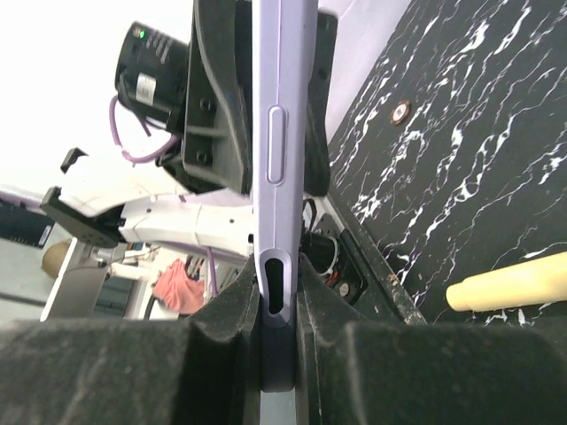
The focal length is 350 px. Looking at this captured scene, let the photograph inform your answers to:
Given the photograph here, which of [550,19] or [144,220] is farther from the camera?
[144,220]

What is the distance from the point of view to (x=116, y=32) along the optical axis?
61.3cm

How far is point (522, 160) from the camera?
1.080 ft

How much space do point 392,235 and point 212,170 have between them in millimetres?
331

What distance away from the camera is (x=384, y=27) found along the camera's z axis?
26.32 inches

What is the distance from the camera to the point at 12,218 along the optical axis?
0.806 metres

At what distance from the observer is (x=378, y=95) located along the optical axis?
0.615 m

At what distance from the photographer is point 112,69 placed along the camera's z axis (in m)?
0.642

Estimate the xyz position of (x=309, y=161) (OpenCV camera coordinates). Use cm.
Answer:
(1.1, -2.4, 15.5)

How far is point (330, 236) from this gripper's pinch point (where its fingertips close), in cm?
43.3

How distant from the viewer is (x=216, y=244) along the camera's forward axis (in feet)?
1.671

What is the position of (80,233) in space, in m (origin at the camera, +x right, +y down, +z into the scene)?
(-0.282, 0.024, 0.476)

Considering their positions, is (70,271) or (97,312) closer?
(70,271)

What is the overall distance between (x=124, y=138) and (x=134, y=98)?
48.2cm

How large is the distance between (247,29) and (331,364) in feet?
0.586

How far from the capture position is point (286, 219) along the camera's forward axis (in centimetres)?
8.8

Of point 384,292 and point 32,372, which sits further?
point 384,292

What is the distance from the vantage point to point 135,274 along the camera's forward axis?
1.426m

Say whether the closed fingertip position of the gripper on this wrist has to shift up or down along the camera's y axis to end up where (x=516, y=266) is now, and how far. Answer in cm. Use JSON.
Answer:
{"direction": "down", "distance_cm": 2.1}

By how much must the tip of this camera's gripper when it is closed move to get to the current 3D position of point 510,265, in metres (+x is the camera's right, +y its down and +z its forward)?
(0.204, 0.024, 0.158)

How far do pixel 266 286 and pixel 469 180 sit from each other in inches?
13.99

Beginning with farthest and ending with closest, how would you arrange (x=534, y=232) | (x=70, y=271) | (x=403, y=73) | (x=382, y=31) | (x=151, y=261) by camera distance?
(x=151, y=261) > (x=70, y=271) > (x=382, y=31) > (x=403, y=73) > (x=534, y=232)

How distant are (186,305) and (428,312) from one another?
1.228 m

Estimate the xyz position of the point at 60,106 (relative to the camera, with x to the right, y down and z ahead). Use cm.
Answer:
(-43.0, -21.1, 66.1)

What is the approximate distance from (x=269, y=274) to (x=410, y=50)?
592 millimetres

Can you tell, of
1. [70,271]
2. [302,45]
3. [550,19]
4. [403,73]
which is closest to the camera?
[302,45]

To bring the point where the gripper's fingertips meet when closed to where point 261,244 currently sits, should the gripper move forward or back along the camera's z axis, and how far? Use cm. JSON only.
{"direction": "back", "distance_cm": 5.8}
